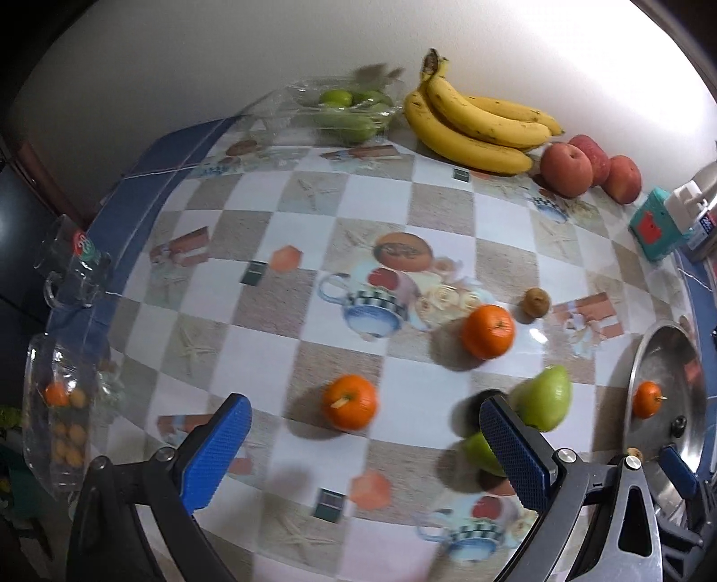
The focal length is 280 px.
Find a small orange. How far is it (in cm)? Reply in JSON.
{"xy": [349, 403], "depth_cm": 16.2}
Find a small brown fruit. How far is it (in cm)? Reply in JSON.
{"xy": [536, 301], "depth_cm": 18.9}
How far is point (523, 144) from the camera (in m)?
0.23
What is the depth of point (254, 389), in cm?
19.6
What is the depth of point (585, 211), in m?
0.25
